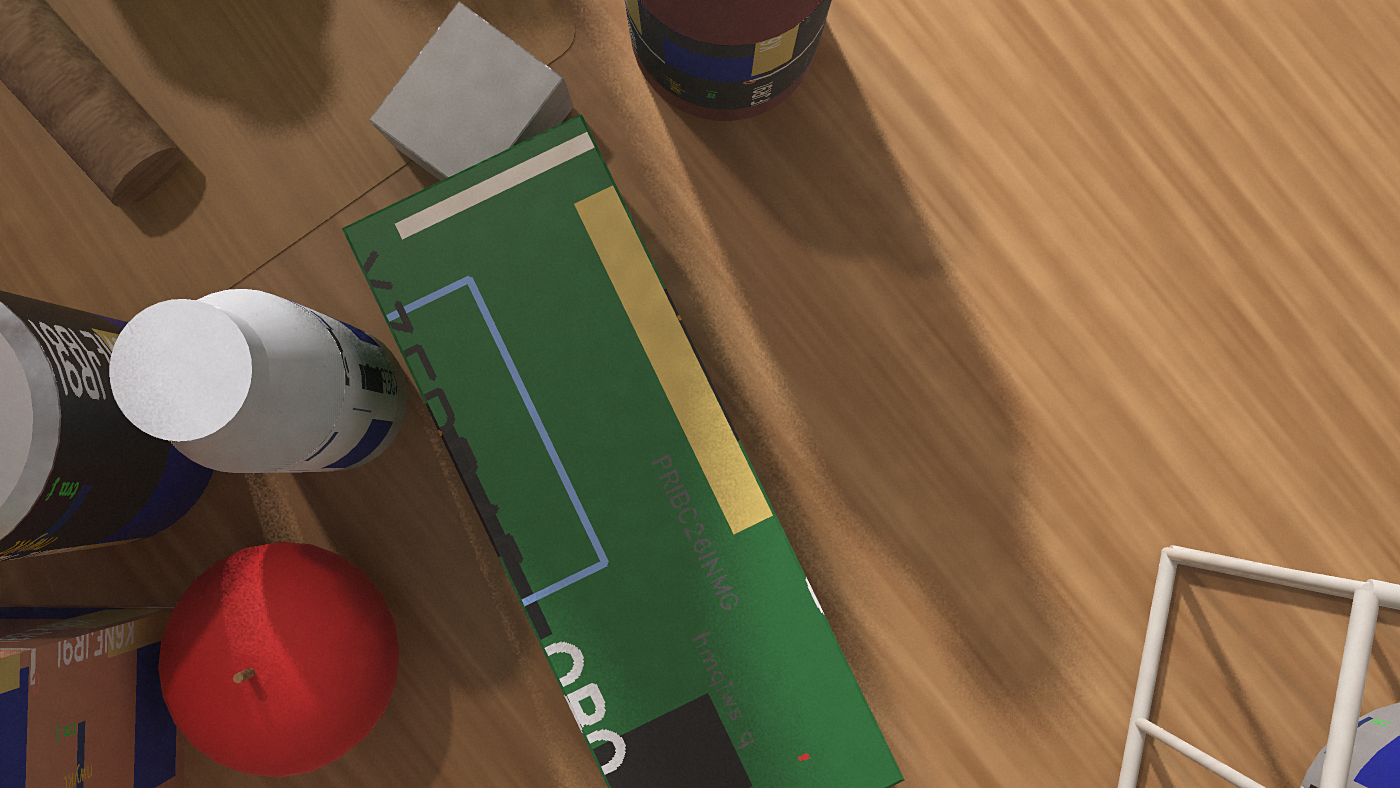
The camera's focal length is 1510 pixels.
Operator: the box at (614, 479) further than 20cm from cam
Robot: Yep
Operator: Depth ordering question: the bottle at (258, 384) in front of the block at (469, 97) relative to the camera?
Robot: Yep
Operator: What's the distance to point (210, 119) from the camera position?
Robot: Looks like 45.5cm.
Operator: Along the viewing direction, how far away is point (290, 572)?
Robot: Around 40.2cm.
